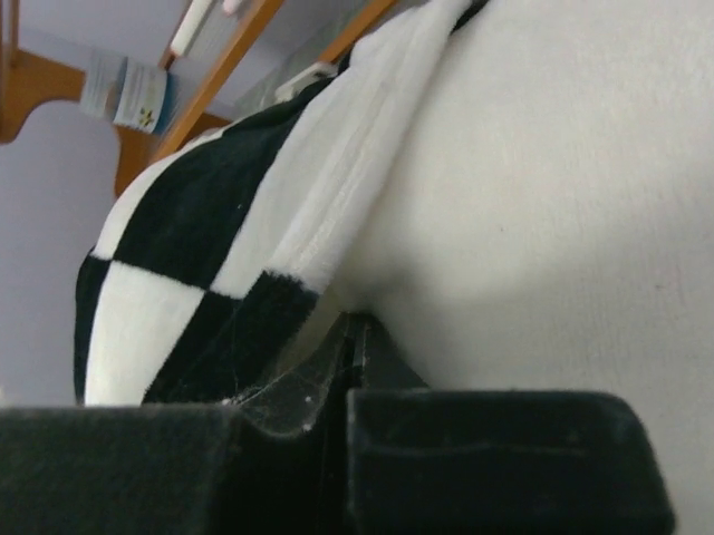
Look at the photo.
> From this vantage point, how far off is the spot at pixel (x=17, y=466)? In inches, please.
1.3in
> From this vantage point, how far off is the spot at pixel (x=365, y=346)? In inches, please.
4.5in
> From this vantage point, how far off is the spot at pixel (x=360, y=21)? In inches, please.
18.5in
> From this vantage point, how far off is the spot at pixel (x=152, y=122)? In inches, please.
19.1in
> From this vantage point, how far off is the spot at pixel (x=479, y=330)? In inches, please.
4.9in
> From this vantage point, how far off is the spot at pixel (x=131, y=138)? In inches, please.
22.4in
